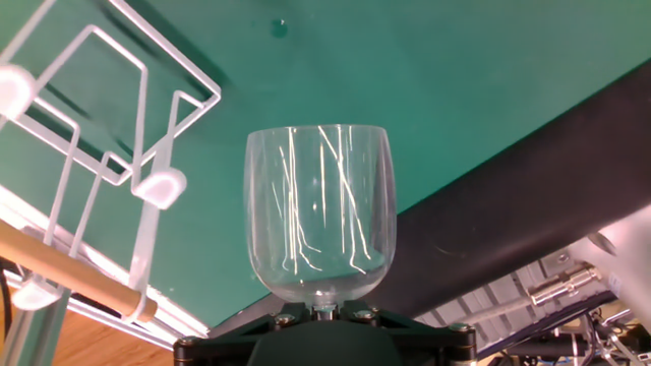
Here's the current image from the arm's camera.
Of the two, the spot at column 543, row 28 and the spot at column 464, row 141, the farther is the spot at column 464, row 141.
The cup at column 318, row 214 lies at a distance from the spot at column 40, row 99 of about 12.2 in.
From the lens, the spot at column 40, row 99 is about 14.0 in away.
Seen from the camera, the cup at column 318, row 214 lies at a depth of 5.9 in.
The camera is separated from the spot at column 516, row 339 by 28.8 in.
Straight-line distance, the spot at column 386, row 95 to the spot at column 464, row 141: 4.1 in.
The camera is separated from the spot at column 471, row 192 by 19.5 in.
